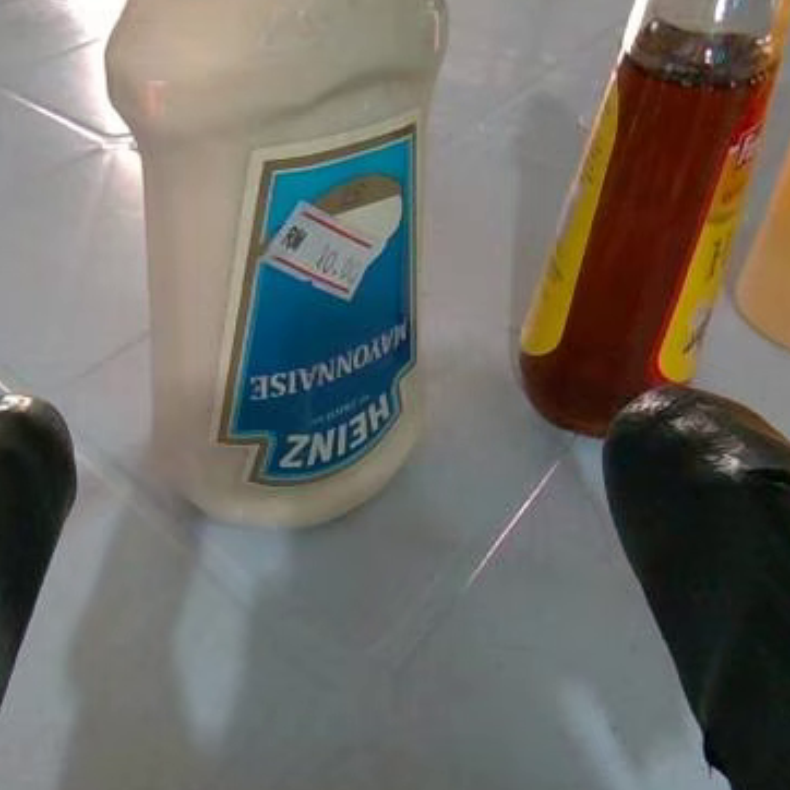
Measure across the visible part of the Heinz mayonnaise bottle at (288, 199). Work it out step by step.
True size ~ 4.8 cm
Opposite edges: (145, 199), (420, 199)
Apparent size = 420 - 145 = 275 px
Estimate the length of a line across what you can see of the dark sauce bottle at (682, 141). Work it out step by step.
True size ~ 3.1 cm
Opposite edges: (596, 113), (752, 164)
Apparent size = sqrt((752 - 596)**2 + (164 - 113)**2) = 164 px
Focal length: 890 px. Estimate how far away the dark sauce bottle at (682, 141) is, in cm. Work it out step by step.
Distance = focal length * true size / apparent size = 890 * 3.1 / 164 = 16.8 cm
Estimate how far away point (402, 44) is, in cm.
13.7
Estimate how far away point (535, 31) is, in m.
0.476
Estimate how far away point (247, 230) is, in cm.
13.6
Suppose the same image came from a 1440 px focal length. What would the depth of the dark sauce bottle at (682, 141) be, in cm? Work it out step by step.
Distance = focal length * true size / apparent size = 1440 * 3.1 / 164 = 27.2 cm
